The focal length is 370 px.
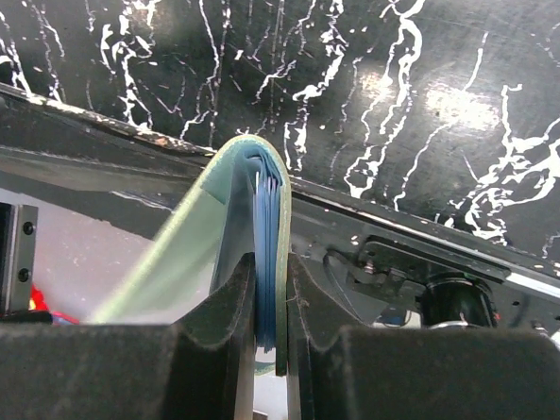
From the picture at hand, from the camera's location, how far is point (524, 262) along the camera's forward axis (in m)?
0.326

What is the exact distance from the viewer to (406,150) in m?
0.297

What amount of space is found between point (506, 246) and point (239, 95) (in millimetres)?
264

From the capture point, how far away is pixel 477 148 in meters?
0.282

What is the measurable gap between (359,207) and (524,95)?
14.9 cm

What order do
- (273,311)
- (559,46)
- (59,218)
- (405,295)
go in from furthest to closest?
(59,218) > (405,295) > (559,46) > (273,311)

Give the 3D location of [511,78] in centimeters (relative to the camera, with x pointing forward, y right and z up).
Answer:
(25.2, 15.7, 8.9)

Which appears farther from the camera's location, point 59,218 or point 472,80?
point 59,218

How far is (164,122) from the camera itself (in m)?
0.339

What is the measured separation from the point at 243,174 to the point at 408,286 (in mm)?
292

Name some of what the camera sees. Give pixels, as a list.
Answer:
- grey-green card holder [186,244]

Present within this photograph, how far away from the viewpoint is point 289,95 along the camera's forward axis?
0.297m

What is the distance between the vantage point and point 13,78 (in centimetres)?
35.5

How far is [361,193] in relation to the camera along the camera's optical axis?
12.88 inches

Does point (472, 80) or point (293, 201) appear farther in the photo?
point (293, 201)

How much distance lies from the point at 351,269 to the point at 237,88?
0.206 meters

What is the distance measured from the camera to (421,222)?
0.330 meters

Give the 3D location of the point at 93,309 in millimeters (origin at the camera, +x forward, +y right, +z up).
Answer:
(547, -281, -149)
